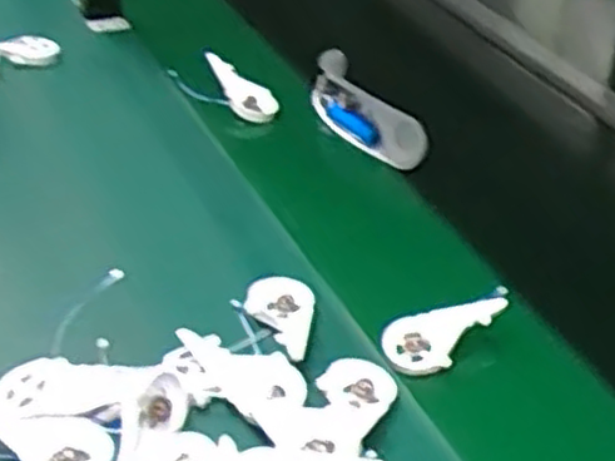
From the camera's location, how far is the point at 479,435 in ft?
1.980

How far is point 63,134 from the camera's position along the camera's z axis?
0.904m

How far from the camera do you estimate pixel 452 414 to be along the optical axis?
61.6 cm

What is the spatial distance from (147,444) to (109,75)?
1.754 ft

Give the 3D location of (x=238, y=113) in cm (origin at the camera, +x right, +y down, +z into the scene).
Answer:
(-6.9, -11.9, 93.9)

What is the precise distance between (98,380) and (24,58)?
0.553 m

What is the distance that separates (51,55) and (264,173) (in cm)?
28.7

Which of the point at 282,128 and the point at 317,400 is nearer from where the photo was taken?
the point at 317,400

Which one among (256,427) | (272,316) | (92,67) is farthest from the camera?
(92,67)

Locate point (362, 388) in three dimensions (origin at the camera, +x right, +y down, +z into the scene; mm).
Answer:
(37, 105, 590)

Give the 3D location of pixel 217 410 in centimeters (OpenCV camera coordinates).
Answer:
(-5.8, 11.7, 58.7)

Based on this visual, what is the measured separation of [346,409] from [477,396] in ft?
0.339

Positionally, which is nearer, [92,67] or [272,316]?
[272,316]

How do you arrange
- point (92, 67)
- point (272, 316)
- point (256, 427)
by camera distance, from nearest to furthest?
point (256, 427), point (272, 316), point (92, 67)

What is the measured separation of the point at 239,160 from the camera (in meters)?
0.952

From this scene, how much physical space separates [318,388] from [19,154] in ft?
1.460

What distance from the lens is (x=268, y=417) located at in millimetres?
574

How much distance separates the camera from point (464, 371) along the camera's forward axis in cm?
63.0

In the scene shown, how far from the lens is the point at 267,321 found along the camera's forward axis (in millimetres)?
661

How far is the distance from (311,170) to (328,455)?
425 millimetres

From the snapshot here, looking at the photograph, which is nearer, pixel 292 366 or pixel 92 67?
pixel 292 366

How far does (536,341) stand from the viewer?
0.621m

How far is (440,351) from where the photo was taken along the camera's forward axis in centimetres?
63.9
